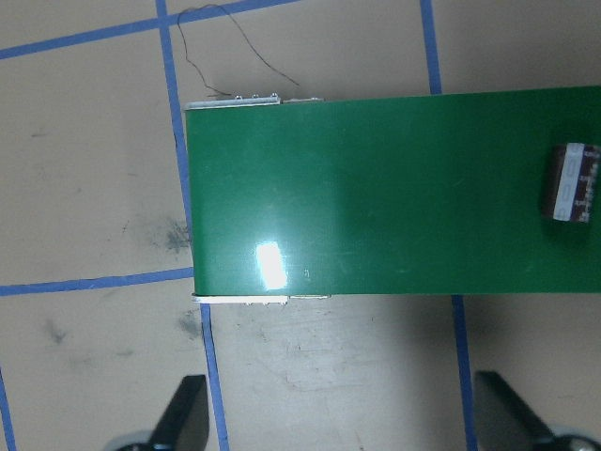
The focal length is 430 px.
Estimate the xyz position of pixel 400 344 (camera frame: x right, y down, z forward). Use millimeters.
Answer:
(90, 113, 409)

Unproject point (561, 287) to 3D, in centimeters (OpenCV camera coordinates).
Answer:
(18.8, 4.6, 31.8)

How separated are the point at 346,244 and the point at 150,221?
208mm

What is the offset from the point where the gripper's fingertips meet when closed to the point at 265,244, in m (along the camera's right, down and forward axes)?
(-0.043, -0.043, 0.185)

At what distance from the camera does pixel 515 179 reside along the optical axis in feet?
1.06

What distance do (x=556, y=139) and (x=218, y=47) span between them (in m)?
0.30

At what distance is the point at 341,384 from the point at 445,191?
213 mm

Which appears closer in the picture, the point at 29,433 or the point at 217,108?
the point at 217,108

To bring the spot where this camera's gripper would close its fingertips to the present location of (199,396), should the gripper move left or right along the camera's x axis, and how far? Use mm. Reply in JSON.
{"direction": "left", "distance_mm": 44}

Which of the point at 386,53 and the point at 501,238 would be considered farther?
the point at 386,53

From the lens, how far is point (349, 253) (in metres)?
0.34

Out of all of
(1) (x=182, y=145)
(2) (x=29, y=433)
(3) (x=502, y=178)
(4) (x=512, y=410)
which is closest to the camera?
(4) (x=512, y=410)

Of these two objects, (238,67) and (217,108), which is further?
(238,67)

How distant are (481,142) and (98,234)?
14.40 inches

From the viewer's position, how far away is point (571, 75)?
374 mm

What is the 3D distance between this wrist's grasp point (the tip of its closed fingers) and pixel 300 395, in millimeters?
286

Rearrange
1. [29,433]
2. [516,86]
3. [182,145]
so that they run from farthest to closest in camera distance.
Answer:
[29,433] > [182,145] > [516,86]

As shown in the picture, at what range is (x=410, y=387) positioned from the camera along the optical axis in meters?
0.41

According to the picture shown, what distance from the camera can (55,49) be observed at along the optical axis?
0.43 m

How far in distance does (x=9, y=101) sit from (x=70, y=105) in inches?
2.67

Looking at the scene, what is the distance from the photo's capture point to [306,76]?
401 millimetres

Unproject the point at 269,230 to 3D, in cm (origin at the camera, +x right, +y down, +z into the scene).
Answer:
(-2.8, 0.5, 34.5)

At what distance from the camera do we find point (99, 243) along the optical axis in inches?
17.28

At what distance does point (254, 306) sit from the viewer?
42.4 cm

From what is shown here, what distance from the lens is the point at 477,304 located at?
0.40 meters

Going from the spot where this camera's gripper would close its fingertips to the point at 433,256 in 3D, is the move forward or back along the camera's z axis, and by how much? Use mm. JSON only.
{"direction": "forward", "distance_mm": 169}

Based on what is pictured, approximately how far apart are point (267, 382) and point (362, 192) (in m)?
0.22
